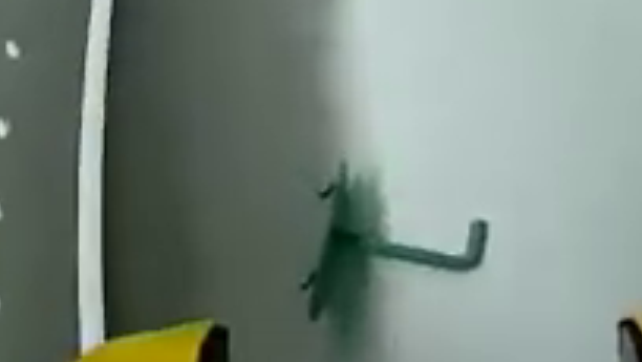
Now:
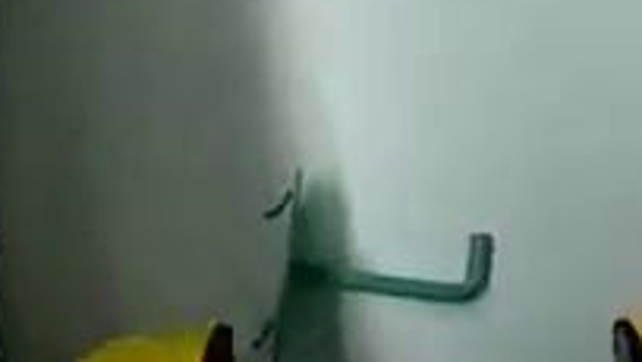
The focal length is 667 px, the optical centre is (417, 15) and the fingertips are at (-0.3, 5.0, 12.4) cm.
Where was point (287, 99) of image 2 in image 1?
[344, 112]
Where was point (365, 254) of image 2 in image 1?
[393, 229]
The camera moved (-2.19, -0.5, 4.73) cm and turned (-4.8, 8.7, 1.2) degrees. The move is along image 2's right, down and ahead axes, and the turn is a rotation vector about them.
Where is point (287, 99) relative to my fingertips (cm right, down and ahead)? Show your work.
Match in image 1: (344, 112)
Lens distortion: small
Without the rotation = (344, 112) rotated by (4.8, -8.7, -1.2) degrees = (242, 60)
Disparity in x = 242 - 287 = -45 px
Pixels from centre = 242 - 417 = -175 px
Depth = (focal length * move right - pixels from centre * move ahead) / disparity = (667 * (-2.19) - (-175) * 4.73) / (-45) = (-1460.73 - (-827.75)) / (-45) = -632.98 / (-45) = 14.1 cm
Right of the camera = (x - centre x) * depth / focal length = (287 - 417) * 14.1 / 667 = -2.7 cm
Down from the camera = (y - centre y) * depth / focal length = (99 - 15) * 14.1 / 667 = 1.8 cm
From the fingertips = (right, down, depth) - fingertips = (-2.7, 1.8, 14.1) - (-0.3, 5.0, 12.4) = (-2.4, -3.2, 1.7) cm
Between the fingers? no
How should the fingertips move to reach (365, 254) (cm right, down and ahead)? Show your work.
Match in image 1: (393, 229)
Lens distortion: small
Without the rotation = (393, 229) rotated by (4.8, -8.7, -1.2) degrees = (296, 173)
Disparity in y = 173 - 254 = -81 px
Pixels from centre = 173 - 15 = 158 px
Depth = (focal length * move down - pixels from centre * move ahead) / disparity = (667 * (-0.5) - 158 * 4.73) / (-81) = (-333.5 - 747.34) / (-81) = -1080.84 / (-81) = 13.3 cm
Right of the camera: about -1.1 cm
Down from the camera: about 5.0 cm
From the fingertips = (right, down, depth) - fingertips = (-1.1, 5.0, 13.3) - (-0.3, 5.0, 12.4) = (-0.8, 0.0, 0.9) cm
Between the fingers? maybe
